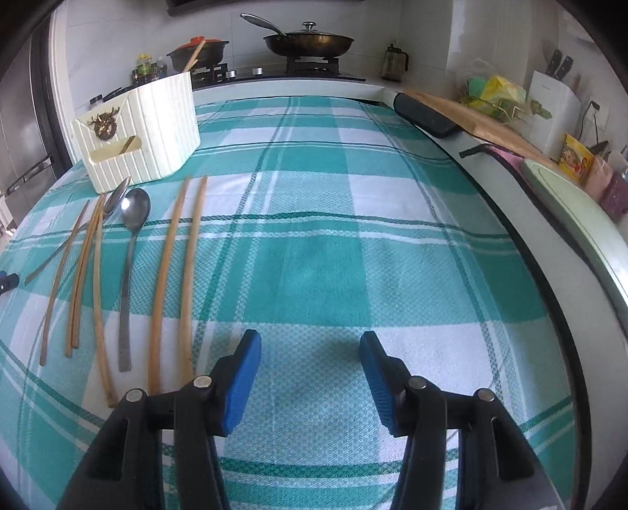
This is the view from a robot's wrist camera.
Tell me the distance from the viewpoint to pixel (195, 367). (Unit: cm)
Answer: 10.9 centimetres
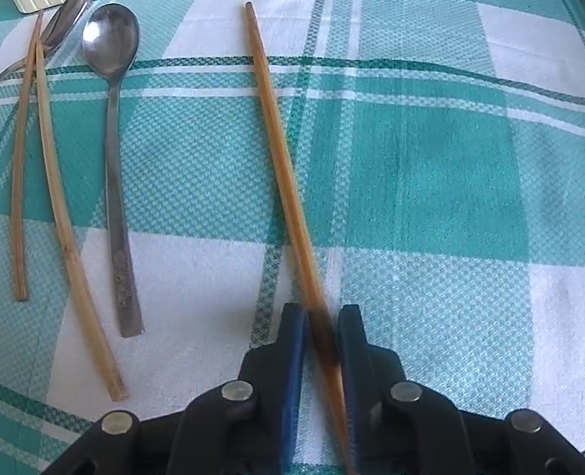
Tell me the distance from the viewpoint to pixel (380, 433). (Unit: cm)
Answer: 6.9 centimetres
